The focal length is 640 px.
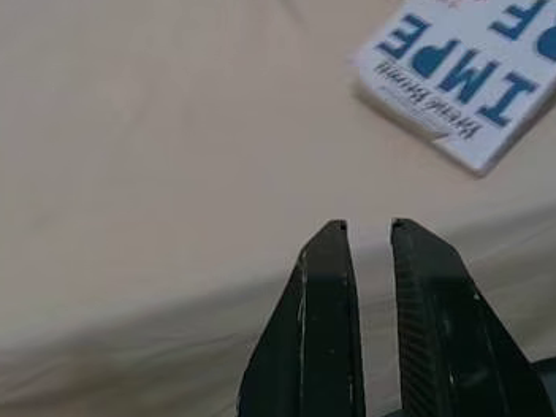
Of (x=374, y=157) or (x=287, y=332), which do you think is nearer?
(x=287, y=332)

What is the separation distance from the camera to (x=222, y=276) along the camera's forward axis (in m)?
0.509

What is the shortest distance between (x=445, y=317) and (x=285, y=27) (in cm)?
58.9

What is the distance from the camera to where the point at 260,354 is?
7.7 centimetres

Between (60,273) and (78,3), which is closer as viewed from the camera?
(60,273)

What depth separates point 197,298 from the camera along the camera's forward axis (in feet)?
1.672

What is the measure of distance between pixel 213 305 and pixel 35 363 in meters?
0.168

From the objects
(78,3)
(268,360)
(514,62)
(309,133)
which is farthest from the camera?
(78,3)

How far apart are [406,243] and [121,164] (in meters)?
0.549

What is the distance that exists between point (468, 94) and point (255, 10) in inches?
11.20

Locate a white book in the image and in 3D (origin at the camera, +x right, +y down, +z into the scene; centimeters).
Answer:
[501,26], at (16.8, -13.7, 47.3)

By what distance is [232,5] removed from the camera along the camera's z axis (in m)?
0.692

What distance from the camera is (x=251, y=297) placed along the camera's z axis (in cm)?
49.6

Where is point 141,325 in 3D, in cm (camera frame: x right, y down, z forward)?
(-10.7, 9.1, 52.3)

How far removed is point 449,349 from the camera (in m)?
0.075

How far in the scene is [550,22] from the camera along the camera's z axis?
0.451 m

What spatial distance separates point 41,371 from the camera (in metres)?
0.559

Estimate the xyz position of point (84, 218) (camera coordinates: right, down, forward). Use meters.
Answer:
(-0.174, 0.008, 0.597)
